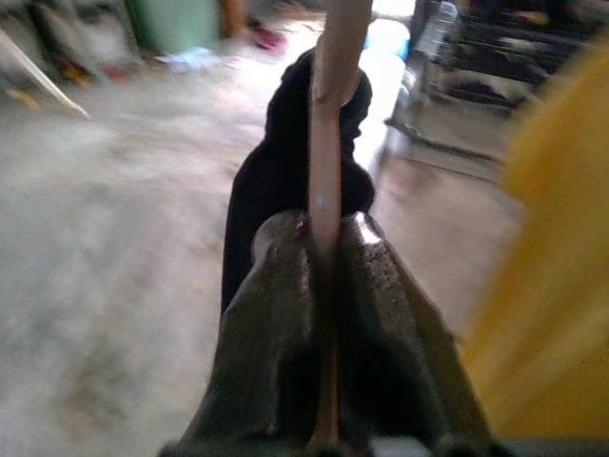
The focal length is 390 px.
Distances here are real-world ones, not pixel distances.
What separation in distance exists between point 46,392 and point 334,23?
971 mm

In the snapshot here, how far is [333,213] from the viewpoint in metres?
0.086

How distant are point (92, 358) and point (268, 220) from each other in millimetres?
915

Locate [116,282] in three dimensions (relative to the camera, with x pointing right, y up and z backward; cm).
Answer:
(-46.6, -13.8, -97.3)

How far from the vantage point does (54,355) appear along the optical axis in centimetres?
84.5

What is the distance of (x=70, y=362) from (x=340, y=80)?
37.78 inches

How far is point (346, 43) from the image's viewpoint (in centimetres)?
8.1

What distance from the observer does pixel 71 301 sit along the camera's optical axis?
0.930 metres

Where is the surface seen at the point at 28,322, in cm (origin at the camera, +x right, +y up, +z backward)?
(-62.6, -21.6, -89.2)

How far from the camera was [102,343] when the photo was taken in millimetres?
866

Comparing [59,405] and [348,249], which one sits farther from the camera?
[59,405]

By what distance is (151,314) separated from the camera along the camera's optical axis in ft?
3.004

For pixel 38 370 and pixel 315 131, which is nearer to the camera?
pixel 315 131

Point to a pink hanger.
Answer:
(328, 114)

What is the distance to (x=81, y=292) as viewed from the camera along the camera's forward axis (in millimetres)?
948

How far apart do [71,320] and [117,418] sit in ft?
0.864

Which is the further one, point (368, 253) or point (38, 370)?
point (38, 370)

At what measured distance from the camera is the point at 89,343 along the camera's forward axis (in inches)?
34.03
